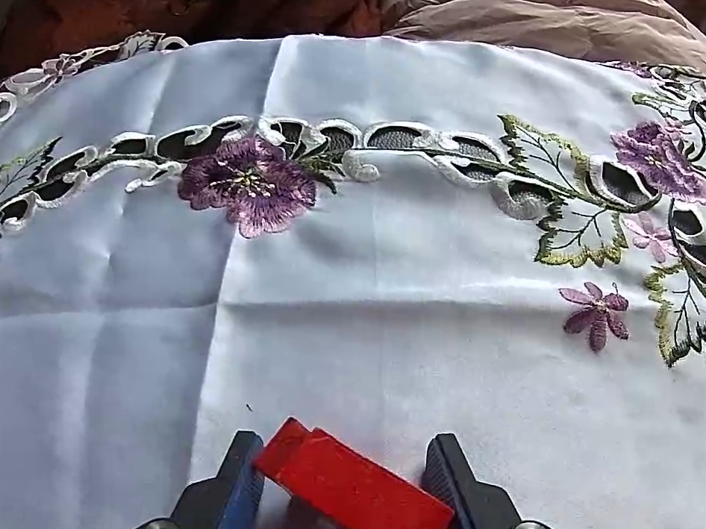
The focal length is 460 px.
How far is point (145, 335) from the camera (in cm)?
14.3
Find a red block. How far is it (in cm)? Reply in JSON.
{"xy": [369, 501], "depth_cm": 9.0}
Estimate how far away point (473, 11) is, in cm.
32.5
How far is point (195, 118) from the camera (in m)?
0.20
